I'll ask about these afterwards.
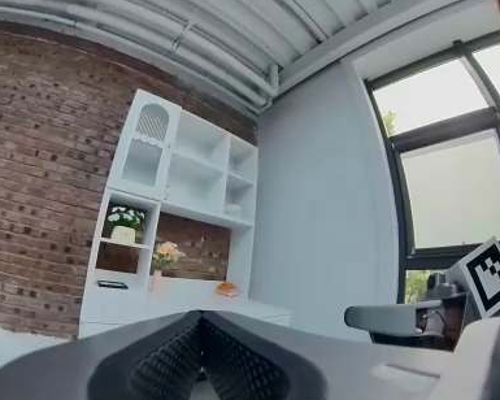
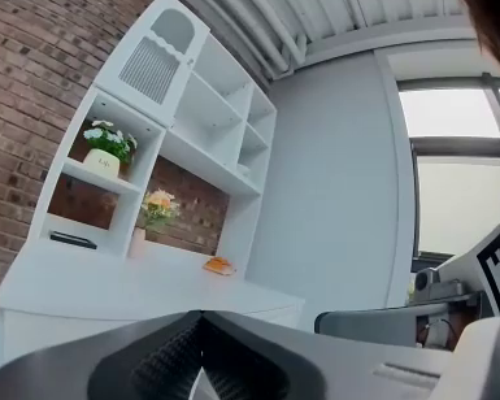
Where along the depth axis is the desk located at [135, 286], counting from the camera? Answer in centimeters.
Roughly 34 cm from the viewpoint.

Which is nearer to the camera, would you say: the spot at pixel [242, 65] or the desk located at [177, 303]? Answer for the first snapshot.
Closer: the desk located at [177, 303]

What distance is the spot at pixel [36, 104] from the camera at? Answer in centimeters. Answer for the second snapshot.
Maybe 45 cm.

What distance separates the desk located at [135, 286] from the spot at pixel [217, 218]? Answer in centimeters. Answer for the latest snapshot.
Around 100 cm.

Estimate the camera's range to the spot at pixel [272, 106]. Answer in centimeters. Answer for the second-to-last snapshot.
Around 219 cm.

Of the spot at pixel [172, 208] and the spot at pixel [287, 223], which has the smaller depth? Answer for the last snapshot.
That would be the spot at pixel [172, 208].

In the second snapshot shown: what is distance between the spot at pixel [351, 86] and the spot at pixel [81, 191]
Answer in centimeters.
About 201 cm, straight-line.

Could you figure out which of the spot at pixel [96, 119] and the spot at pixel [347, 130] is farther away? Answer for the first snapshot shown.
My answer is the spot at pixel [347, 130].

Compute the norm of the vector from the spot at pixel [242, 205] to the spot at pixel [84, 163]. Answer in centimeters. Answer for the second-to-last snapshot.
My estimate is 115 cm.

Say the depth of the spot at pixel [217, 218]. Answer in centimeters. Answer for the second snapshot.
The depth is 134 cm.

